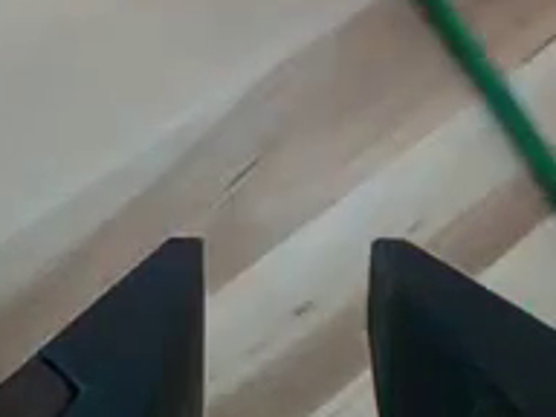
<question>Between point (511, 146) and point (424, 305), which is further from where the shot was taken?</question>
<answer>My answer is point (511, 146).</answer>
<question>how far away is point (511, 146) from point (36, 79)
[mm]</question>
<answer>Best guess: 152mm.</answer>
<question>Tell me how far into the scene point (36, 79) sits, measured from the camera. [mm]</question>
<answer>Roughly 254mm.</answer>
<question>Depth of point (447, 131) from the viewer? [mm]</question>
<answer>Estimated at 299mm.</answer>
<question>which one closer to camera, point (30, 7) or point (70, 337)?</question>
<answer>That would be point (70, 337).</answer>
